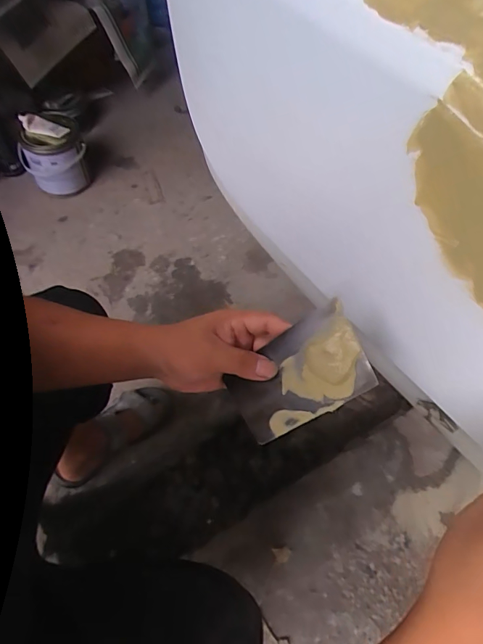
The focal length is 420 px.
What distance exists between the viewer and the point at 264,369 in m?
0.359

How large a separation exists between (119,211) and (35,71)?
395 millimetres

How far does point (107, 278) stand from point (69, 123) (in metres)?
0.405

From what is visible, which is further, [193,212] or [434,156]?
[193,212]

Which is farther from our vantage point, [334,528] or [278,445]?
[278,445]

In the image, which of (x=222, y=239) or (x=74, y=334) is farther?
(x=222, y=239)

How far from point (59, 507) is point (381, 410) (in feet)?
2.576

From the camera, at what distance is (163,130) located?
4.253 ft

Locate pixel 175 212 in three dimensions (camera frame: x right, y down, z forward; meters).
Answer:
(-0.180, -0.301, 1.162)

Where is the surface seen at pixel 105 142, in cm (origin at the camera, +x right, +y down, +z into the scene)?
(-41.4, -54.7, 129.1)

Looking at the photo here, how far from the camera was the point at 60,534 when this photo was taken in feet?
2.974

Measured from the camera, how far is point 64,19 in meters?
1.017

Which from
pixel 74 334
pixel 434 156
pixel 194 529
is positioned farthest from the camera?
pixel 194 529

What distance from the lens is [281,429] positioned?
0.370m

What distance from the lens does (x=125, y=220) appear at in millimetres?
1133

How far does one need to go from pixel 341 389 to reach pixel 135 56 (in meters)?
1.241

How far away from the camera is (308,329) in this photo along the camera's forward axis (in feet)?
1.135

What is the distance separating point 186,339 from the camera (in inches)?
14.14

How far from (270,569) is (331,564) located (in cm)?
11.1

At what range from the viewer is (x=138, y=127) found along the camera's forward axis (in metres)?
1.296

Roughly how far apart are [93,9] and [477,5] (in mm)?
1214

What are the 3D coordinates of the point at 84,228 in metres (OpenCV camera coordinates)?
(-0.418, -0.248, 1.127)

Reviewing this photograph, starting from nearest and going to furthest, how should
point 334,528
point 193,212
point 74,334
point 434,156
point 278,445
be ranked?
point 434,156
point 74,334
point 334,528
point 278,445
point 193,212
